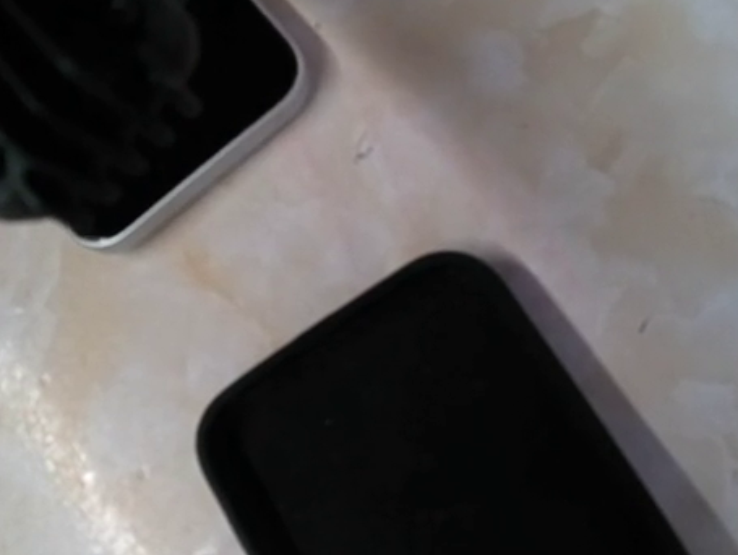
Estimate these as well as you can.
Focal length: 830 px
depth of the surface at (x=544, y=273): 7 inches
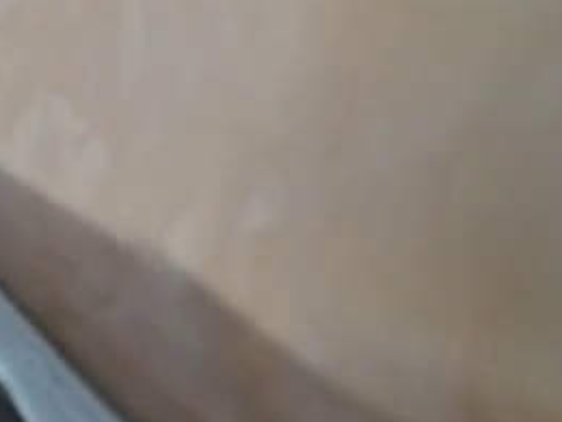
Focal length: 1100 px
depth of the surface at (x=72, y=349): 6 inches
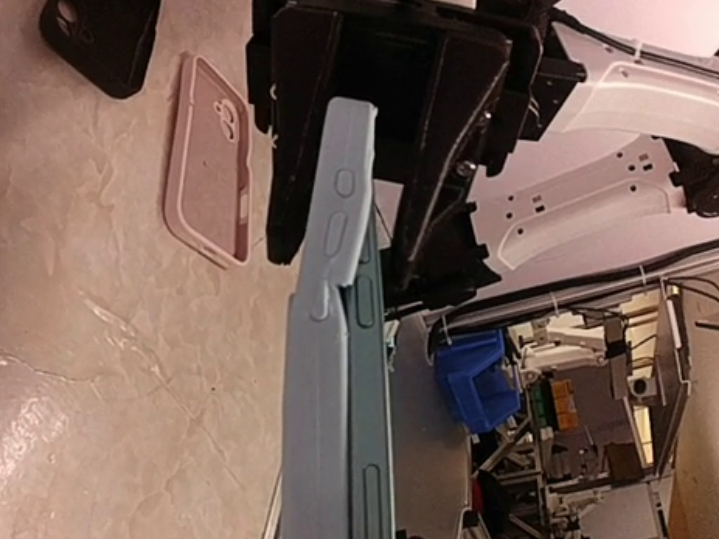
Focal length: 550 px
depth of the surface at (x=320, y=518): 3 inches
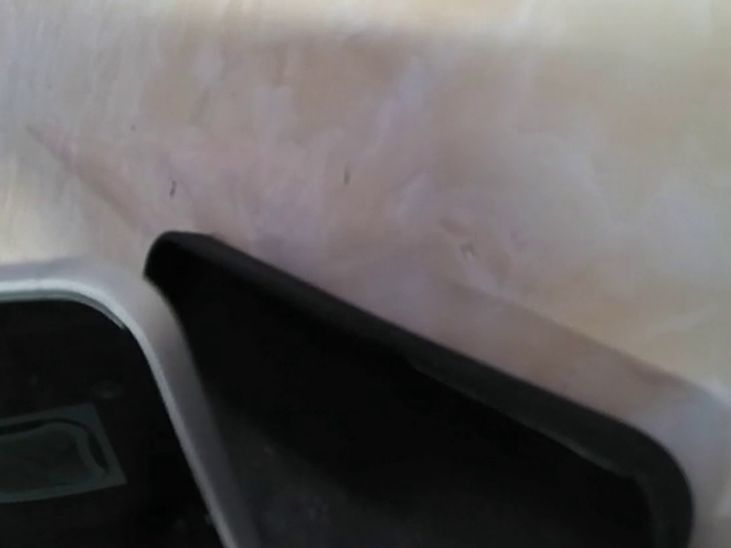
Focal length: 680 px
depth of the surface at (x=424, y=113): 5 inches
